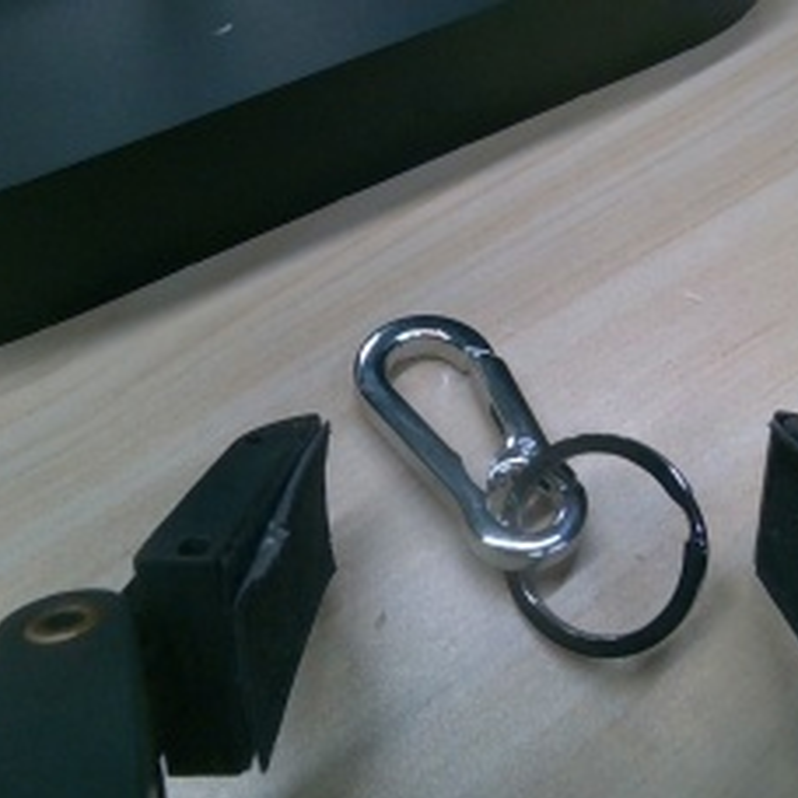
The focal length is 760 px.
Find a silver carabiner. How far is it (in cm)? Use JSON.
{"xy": [512, 547], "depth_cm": 11.0}
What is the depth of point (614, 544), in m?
0.118
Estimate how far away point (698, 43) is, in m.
0.176
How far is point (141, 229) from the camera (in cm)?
12.6
